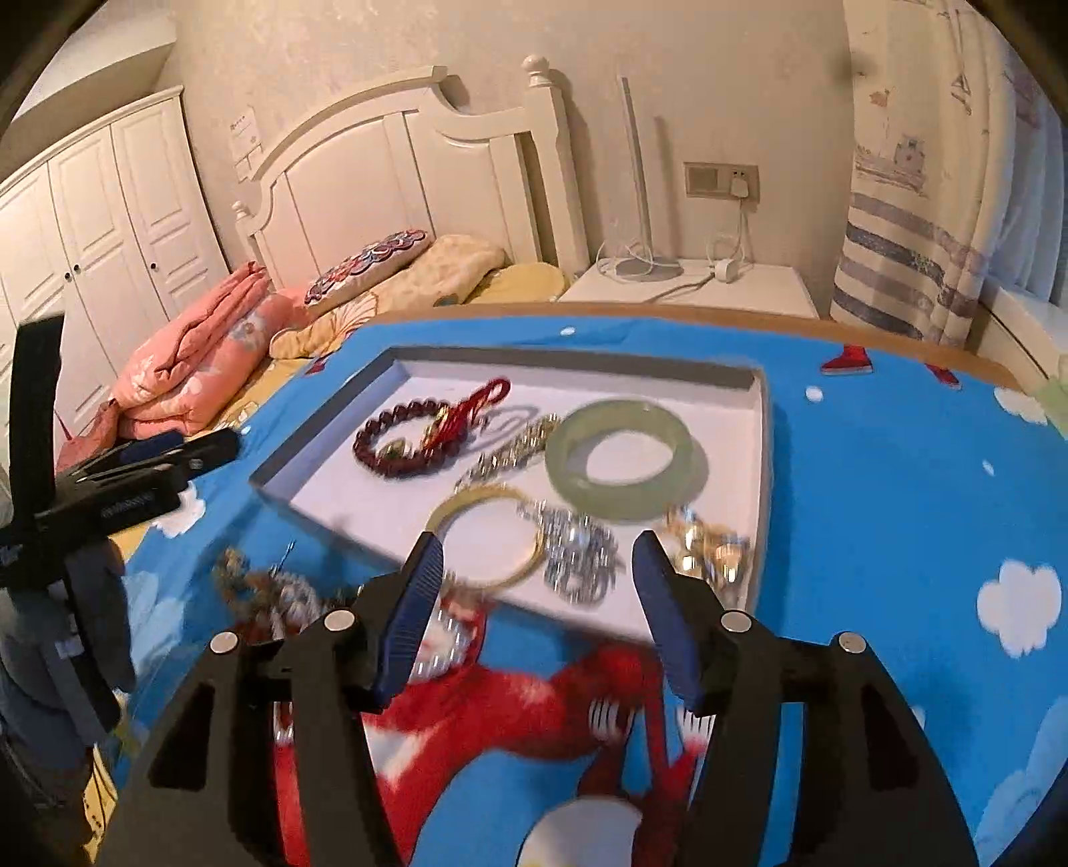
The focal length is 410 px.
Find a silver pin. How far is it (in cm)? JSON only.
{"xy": [514, 454], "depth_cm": 23.6}
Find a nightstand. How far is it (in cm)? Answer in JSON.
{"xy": [695, 287], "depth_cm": 73.5}
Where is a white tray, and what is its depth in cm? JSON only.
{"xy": [575, 364], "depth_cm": 27.1}
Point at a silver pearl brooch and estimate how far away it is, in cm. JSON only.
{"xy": [578, 547], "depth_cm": 17.3}
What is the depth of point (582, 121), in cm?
75.8
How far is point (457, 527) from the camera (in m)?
0.209
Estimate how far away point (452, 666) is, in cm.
15.2
